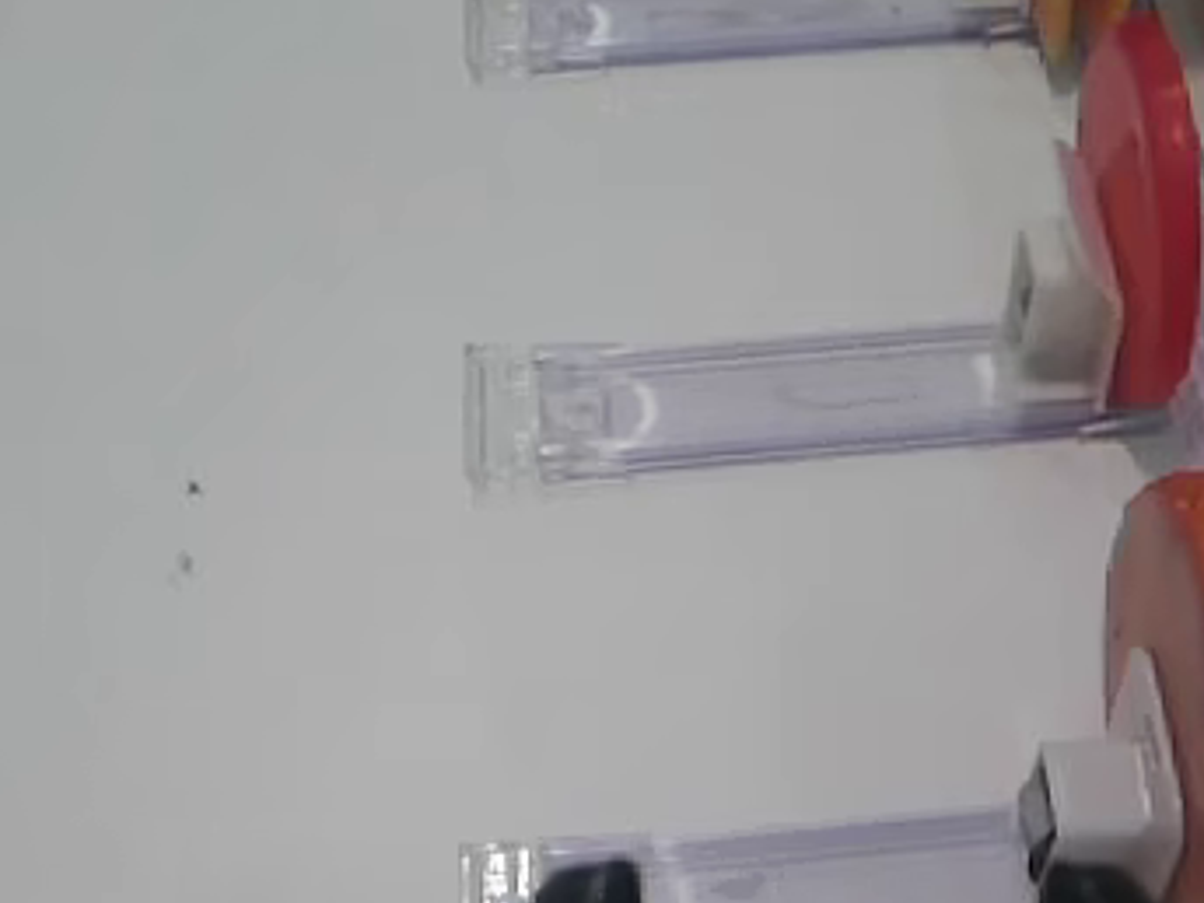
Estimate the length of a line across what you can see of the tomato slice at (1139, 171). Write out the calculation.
Actual size ≈ 8.3 cm
Endpoints: (1139, 8), (1139, 407)
Size in pixels = 407 - 8 = 399 px
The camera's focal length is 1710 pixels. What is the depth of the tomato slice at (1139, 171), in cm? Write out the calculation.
Depth = focal length × actual size / size in pixels = 1710 × 8.3 / 399 = 35.6 cm
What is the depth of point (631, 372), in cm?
40.5
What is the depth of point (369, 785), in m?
0.345
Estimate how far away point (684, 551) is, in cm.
37.8
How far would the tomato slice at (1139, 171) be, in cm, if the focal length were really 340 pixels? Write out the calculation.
Depth = focal length × actual size / size in pixels = 340 × 8.3 / 399 = 7.1 cm
